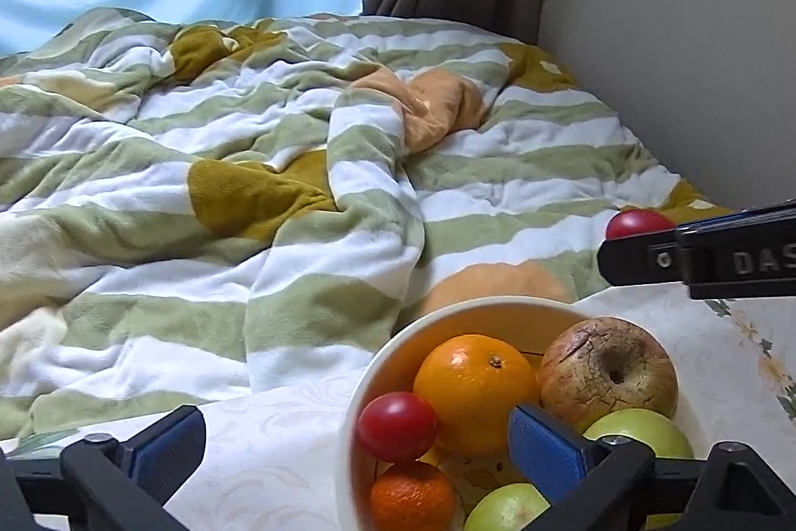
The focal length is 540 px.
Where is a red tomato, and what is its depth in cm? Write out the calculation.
Location: (398, 422)
Opposite edges: (356, 427), (437, 427)
Apparent size = 437 - 356 = 81 px
Physical size: about 3.4 cm
Distance from the camera = focal length * physical size / apparent size = 540 * 3.4 / 81 = 22.7 cm
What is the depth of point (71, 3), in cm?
101.4
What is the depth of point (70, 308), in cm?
51.0
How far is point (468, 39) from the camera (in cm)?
103.8
